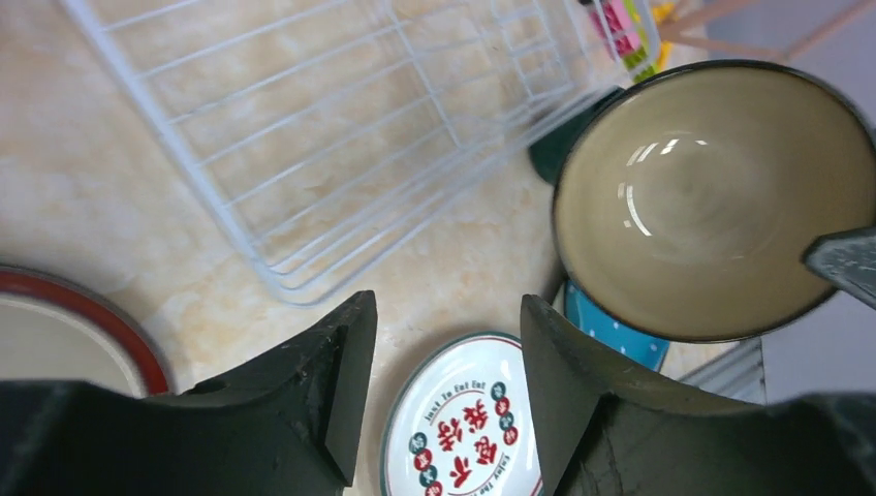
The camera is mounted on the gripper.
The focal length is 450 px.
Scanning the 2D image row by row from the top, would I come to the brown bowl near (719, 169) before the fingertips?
Yep

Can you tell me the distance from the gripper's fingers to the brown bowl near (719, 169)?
15.6 cm

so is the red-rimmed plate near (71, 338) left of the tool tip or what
Yep

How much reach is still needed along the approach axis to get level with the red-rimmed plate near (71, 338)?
4.4 cm

